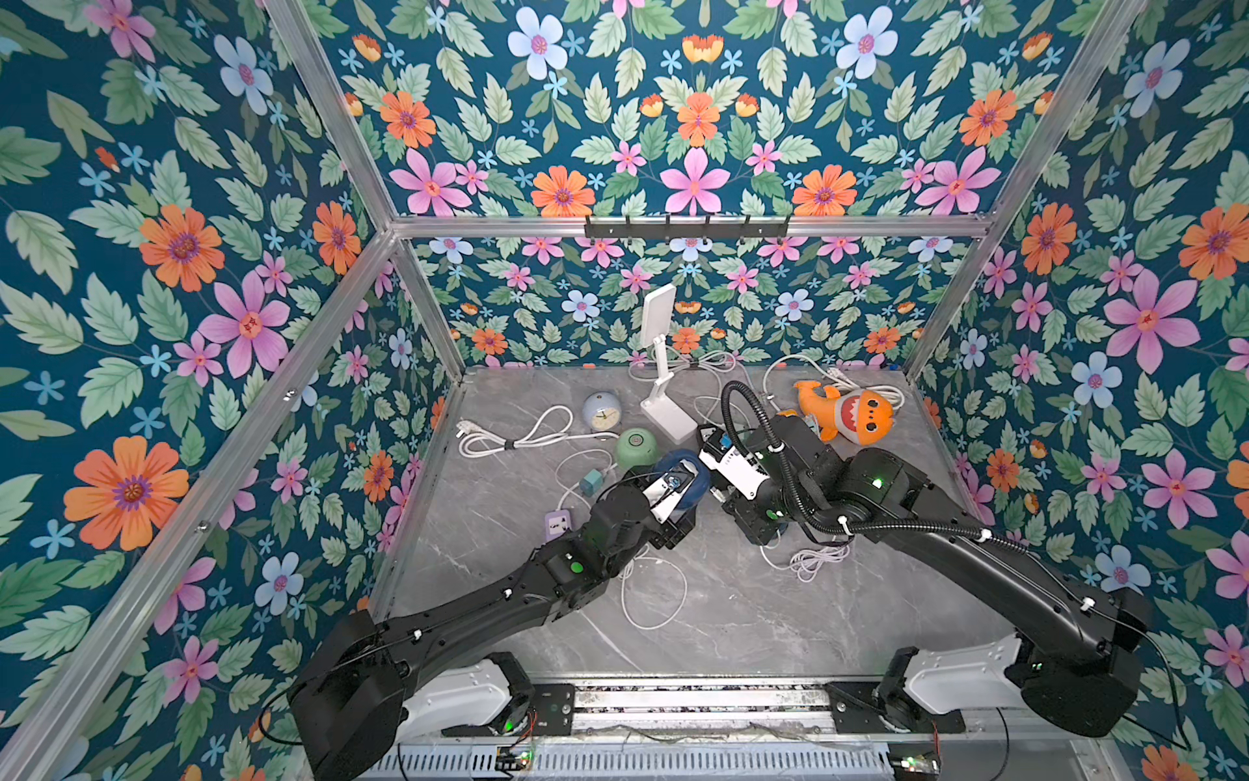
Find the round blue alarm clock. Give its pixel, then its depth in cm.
(602, 411), 104.3 cm
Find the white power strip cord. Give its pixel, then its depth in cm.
(838, 377), 117.9 cm
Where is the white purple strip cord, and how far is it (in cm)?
(553, 425), 111.6 cm
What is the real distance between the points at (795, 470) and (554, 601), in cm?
30.8
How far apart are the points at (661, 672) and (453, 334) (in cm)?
89.9
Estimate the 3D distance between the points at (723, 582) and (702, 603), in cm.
5.5
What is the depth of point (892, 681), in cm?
65.9
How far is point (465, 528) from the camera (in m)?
0.95
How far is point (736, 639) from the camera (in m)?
0.83
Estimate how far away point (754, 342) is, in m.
1.21
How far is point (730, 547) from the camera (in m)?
0.92
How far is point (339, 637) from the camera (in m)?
0.43
